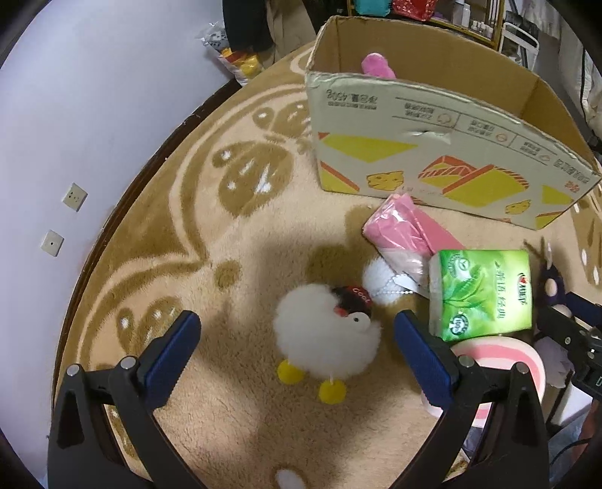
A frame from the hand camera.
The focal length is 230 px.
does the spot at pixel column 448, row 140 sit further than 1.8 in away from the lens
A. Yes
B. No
A.
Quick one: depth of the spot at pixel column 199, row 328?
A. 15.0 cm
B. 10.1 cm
B.
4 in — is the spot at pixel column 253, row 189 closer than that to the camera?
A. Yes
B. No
B.
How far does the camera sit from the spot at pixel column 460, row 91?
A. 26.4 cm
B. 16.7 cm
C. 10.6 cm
B.
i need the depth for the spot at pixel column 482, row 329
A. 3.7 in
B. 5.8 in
A.
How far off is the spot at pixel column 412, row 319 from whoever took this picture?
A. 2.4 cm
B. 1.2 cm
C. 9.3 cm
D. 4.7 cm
C.
